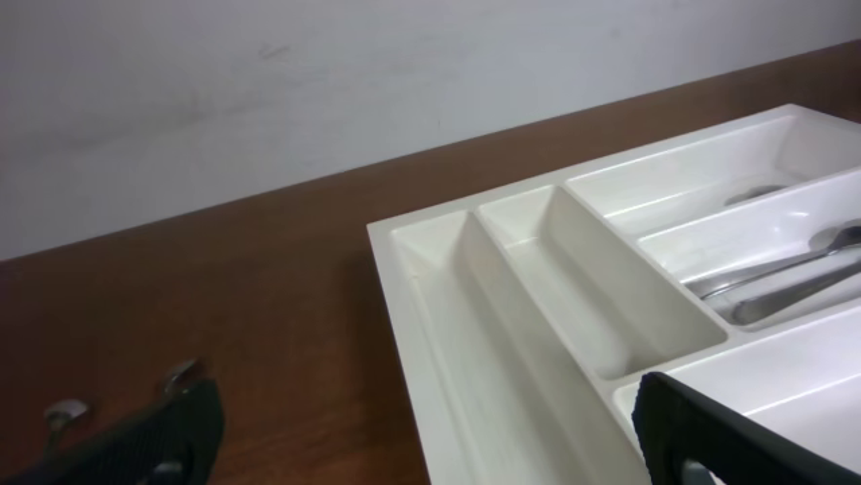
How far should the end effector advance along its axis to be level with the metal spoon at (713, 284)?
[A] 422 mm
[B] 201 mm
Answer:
[B] 201 mm
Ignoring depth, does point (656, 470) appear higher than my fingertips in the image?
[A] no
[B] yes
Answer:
[A] no
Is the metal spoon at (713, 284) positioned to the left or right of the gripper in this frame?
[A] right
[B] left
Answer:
[A] right
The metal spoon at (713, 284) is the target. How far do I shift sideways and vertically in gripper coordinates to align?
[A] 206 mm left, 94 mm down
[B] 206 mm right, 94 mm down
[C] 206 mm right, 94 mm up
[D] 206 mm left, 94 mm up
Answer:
[B] 206 mm right, 94 mm down
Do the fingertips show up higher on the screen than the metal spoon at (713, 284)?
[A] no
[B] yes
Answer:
[A] no
